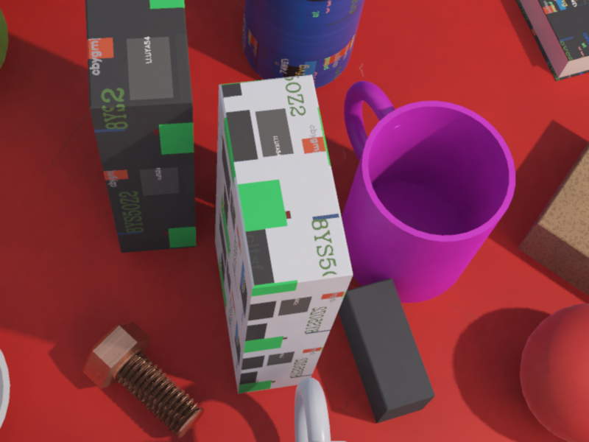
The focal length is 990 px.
estimated depth of the bolt at 140,377: 0.495 m
estimated depth of the box at 277,230: 0.370 m
estimated depth of pixel 318,390: 0.444 m
estimated depth of pixel 355,29: 0.562 m
estimated depth of pixel 98,36: 0.406 m
estimated depth of pixel 386,34: 0.612 m
